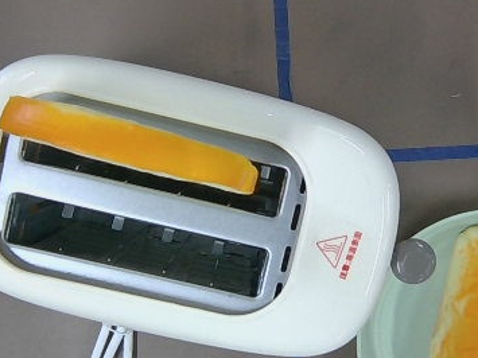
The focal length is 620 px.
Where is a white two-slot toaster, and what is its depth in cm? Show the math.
Location: (274, 269)
Opposite edges: (147, 331), (202, 81)
Size in the image = √((202 − 147)² + (331 − 81)²) = 256 px
True size ≈ 12.8 cm
Distance = focal length × true size ÷ size in the image = 620 × 12.8 ÷ 256 = 31.0 cm
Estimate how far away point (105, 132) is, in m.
0.226
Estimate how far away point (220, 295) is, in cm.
31.4
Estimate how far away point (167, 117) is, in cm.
30.6
